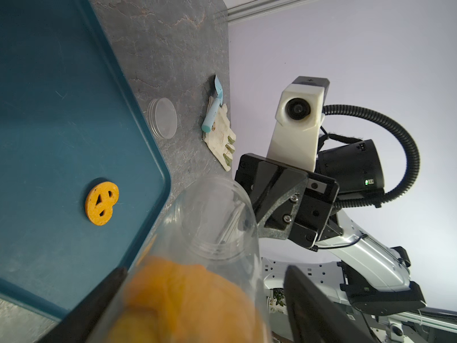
Prompt: How much farther forward along the approach axis is the blue tray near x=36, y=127 than the fingertips?
Response: roughly 10 cm

Prompt: From the hand camera, give the blue tray's vertical offset from the gripper centerline.
Response: 4 cm up

Prompt: Is the blue tray left or right of the robot hand?
Response: left

